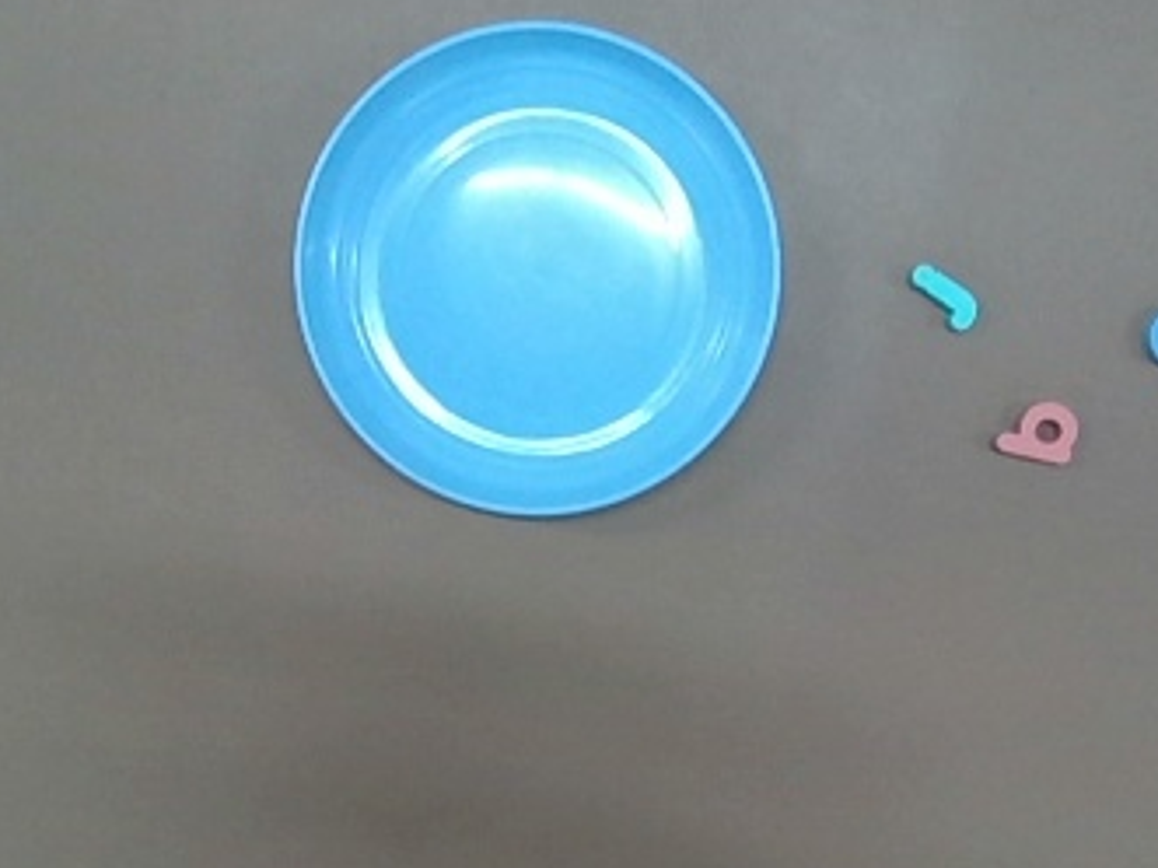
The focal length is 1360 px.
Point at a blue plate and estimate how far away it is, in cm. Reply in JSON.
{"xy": [537, 257], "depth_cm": 56.6}
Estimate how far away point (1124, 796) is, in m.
0.608
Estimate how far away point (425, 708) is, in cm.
60.2
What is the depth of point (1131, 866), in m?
0.613
